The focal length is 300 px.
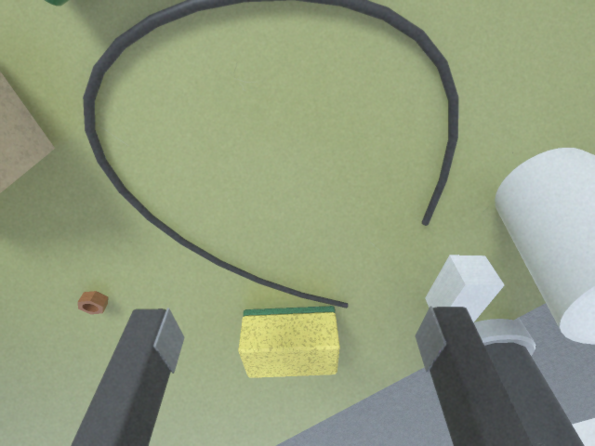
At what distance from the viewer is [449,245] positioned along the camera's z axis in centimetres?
22.9

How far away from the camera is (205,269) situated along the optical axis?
242 millimetres

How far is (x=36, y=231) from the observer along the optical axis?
21.1 centimetres

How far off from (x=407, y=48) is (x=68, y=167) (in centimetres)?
19.7

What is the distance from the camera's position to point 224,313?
0.28m

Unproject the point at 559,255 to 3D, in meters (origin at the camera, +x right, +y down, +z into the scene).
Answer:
(0.123, 0.015, 0.141)

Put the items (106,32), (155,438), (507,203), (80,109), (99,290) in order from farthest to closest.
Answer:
(155,438) → (99,290) → (507,203) → (80,109) → (106,32)

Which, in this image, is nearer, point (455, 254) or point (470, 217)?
point (470, 217)

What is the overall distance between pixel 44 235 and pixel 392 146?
244 millimetres

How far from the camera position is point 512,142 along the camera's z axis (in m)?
0.17

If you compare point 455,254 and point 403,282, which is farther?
point 403,282

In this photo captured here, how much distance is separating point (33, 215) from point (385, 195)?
234 millimetres

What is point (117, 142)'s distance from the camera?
0.17 meters

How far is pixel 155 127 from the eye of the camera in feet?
0.53

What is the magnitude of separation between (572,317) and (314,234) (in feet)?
0.50

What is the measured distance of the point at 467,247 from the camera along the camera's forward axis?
0.758ft

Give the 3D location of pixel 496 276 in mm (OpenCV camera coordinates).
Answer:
(147, 39, 222)
